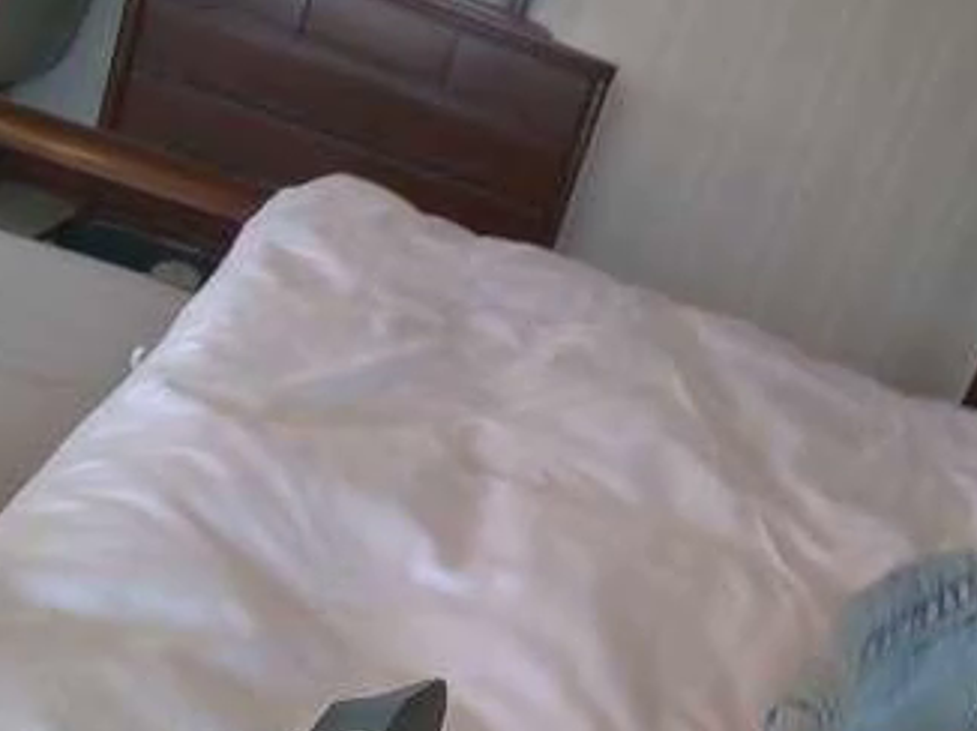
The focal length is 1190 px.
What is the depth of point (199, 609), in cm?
52.0
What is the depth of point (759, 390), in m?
1.382
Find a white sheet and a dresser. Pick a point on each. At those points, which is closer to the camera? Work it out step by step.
White sheet: pixel (415, 447), depth ≈ 80.1 cm
Dresser: pixel (280, 64), depth ≈ 286.9 cm
Compare the depths: 80.1 < 286.9
Closer to the camera: white sheet
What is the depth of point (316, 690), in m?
0.510
